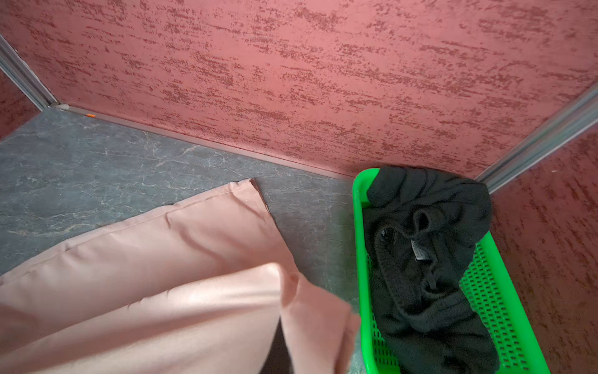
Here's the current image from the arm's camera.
the surface at column 356, row 183 camera range: 44.3 cm.
camera range to the surface at column 240, row 169: 54.9 cm.
farther from viewpoint the surface at column 476, row 120 vs the surface at column 444, row 309: The surface at column 476, row 120.
distance from camera to the surface at column 168, row 183: 50.1 cm.
the surface at column 476, row 274 z distance from camera: 40.2 cm.
distance from the surface at column 476, row 120 to the surface at column 133, row 213: 72.3 cm.
the surface at column 133, row 213 depth (from camera): 45.1 cm.
